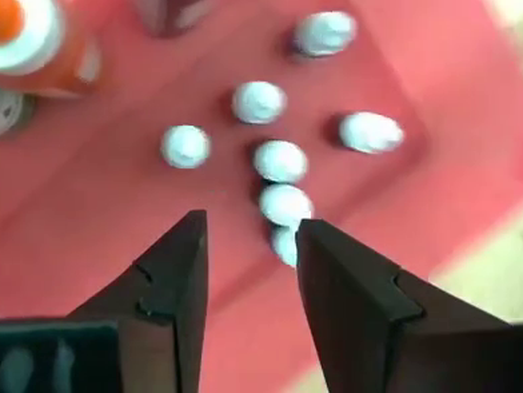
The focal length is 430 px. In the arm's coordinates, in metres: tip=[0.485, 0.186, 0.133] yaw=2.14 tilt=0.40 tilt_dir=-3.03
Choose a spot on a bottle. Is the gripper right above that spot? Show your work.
Bottle: at (15, 34)
Going straight down, the gripper lands at: (200, 197)
Error right in the picture ≈ -0.059 m
Error up in the picture ≈ 0.050 m
Picture right, in the arm's axes = (cos(yaw), sin(yaw)) = (cos(2.14), sin(2.14)) = (-0.539, 0.842)
Picture up, in the arm's axes = (-sin(yaw), cos(yaw)) = (-0.842, -0.539)
Move = error right × picture right + error up × picture up = -0.059 × (-0.539, 0.842) + 0.050 × (-0.842, -0.539) = (-0.010, -0.077) m
Goal = tip + move = (0.485, 0.186) + (-0.010, -0.077) = (0.475, 0.109) m
Distance to move = √((-0.010)² + (-0.077)²) = 0.078 m
Lined up (within 0.02 m)? 0.078 ≥ 0.02, so no
